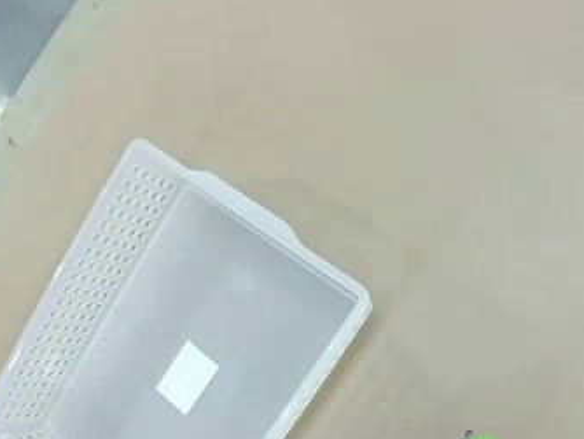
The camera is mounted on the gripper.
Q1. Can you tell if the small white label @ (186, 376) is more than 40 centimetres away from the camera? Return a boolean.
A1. True

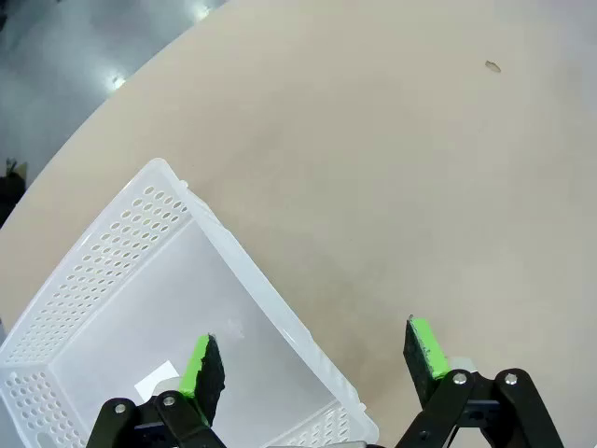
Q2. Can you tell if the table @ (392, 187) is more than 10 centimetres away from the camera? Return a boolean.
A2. True

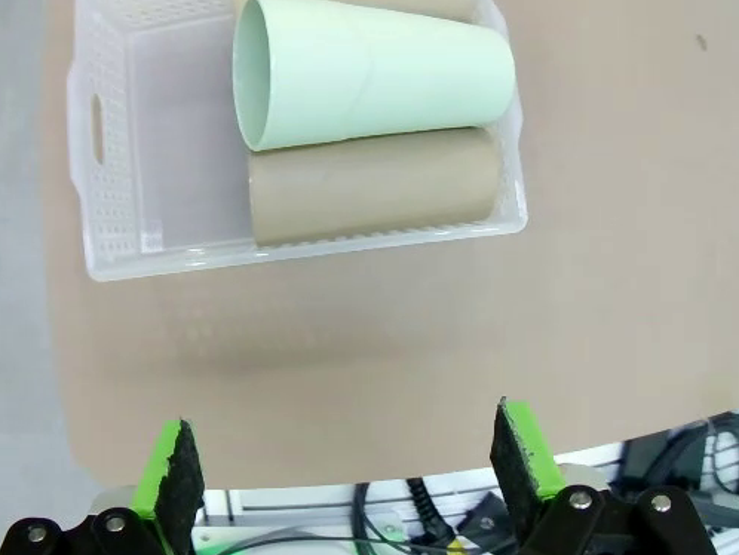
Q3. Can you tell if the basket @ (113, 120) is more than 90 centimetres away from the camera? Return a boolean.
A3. False

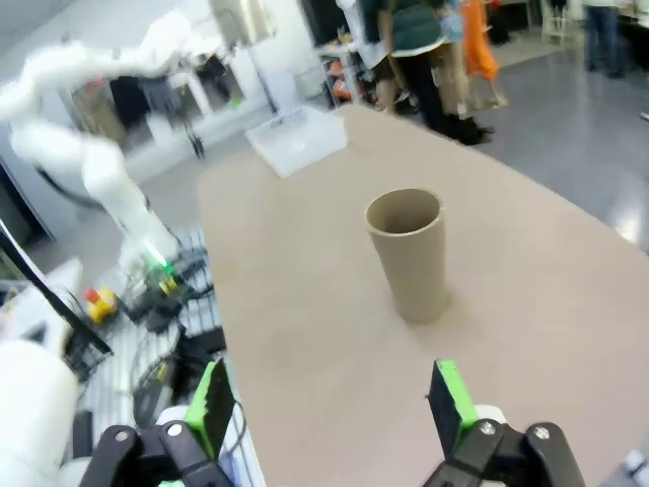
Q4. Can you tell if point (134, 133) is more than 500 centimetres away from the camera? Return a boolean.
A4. False

